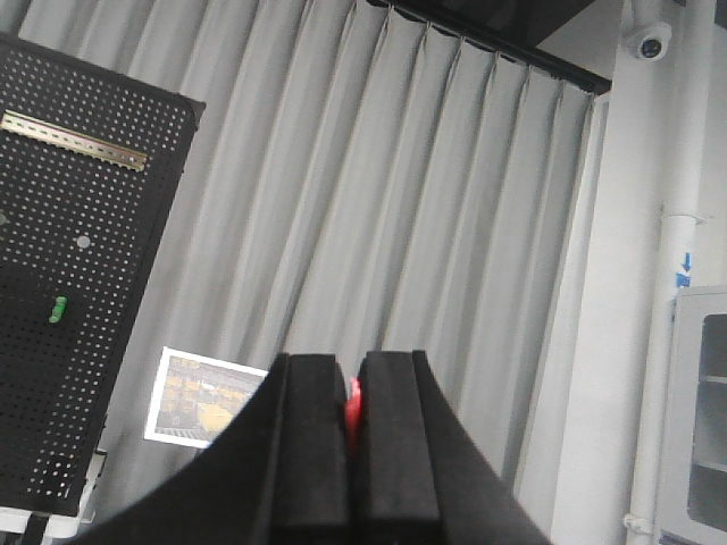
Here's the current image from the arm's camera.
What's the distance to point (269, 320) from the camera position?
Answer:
Roughly 1.8 meters.
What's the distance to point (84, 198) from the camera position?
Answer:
Roughly 1.0 meters.
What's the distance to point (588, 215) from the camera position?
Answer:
Roughly 2.2 meters.
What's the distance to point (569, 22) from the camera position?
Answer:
Roughly 2.8 meters.
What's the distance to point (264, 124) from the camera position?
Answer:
Roughly 1.9 meters.
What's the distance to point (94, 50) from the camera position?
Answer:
Roughly 1.7 meters.
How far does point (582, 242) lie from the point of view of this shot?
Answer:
Roughly 2.2 meters.
